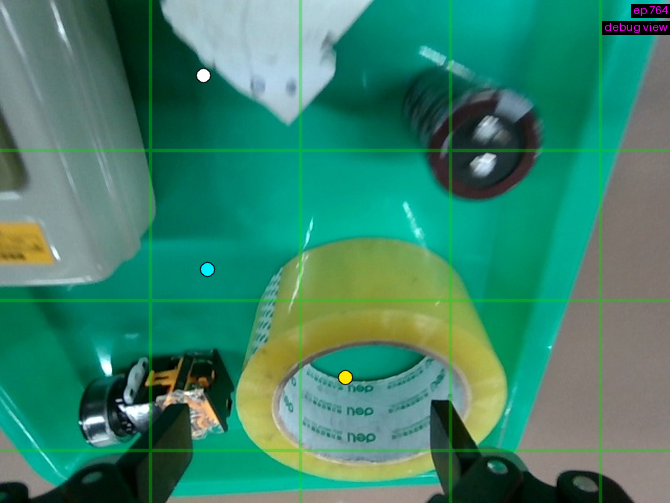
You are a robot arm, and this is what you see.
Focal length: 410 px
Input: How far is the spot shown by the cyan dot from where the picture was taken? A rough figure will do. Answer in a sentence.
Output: The z-distance from the camera to the spot shown by the cyan dot is 18 centimetres.
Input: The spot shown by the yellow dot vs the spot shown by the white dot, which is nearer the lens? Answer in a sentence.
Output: The nearer to the camera, of the spot shown by the yellow dot and the spot shown by the white dot, is the spot shown by the white dot.
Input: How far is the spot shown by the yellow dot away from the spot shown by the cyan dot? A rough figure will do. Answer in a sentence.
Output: Measured point to point, the spot shown by the yellow dot and the spot shown by the cyan dot are 10 centimetres apart.
